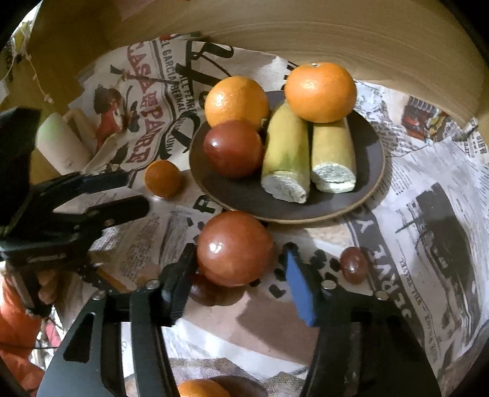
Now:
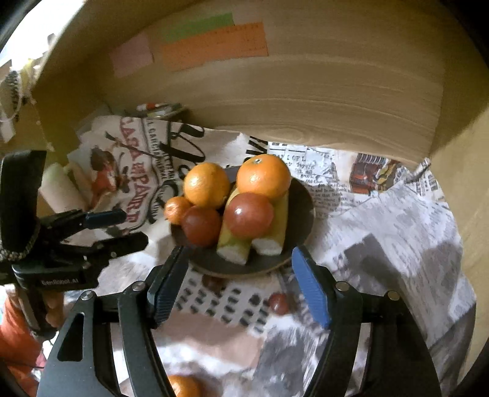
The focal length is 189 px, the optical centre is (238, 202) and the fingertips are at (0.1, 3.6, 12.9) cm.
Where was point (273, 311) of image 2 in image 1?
[346, 276]
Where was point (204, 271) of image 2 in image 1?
[244, 214]
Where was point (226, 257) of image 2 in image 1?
[276, 191]
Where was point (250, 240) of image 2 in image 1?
[309, 168]
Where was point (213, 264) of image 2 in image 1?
[257, 205]
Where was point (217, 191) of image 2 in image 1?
[252, 112]
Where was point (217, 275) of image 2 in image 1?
[264, 219]
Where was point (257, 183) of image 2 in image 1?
[316, 91]
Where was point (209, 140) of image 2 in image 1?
[239, 62]
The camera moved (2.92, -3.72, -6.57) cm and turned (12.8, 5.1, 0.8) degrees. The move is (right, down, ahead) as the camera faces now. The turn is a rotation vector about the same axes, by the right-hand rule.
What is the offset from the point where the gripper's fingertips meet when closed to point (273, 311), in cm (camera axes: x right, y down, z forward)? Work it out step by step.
Same point in image 1: (346, 276)
Lens distortion: too large to triangulate
Estimated depth ~ 16.1 cm
Right of the camera ~ 3.4 cm
Down from the camera ~ 10.7 cm
From the fingertips = (right, down, depth) - fingertips = (3.4, 10.7, 16.1) - (0.1, 3.6, 12.9) = (3.3, 7.1, 3.2) cm
Between the fingers? no
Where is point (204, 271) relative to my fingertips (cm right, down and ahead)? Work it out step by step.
Same point in image 1: (244, 214)
Lens distortion: too large to triangulate
Estimated depth ~ 19.1 cm
Right of the camera ~ -3.7 cm
Down from the camera ~ 7.4 cm
From the fingertips = (right, down, depth) - fingertips = (-3.7, 7.4, 19.1) - (0.1, 3.6, 12.9) = (-3.8, 3.8, 6.2) cm
Between the fingers? no
